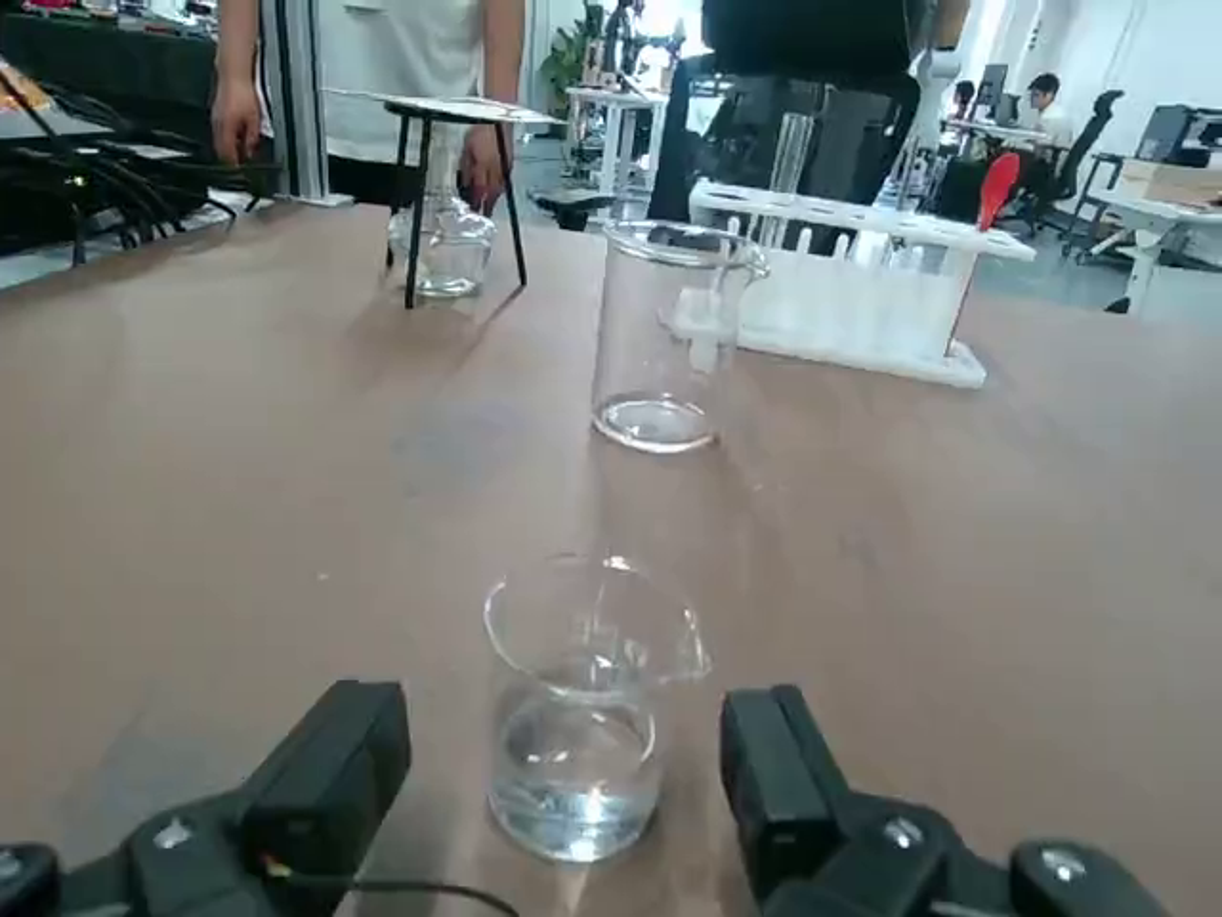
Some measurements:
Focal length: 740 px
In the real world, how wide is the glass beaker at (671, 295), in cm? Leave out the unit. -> 6.7
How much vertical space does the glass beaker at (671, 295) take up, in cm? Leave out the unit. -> 9.8
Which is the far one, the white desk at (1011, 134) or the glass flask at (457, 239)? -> white desk
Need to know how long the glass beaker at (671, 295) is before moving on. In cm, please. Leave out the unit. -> 11.6
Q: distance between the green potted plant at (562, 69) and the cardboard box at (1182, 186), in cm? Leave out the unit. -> 402.4
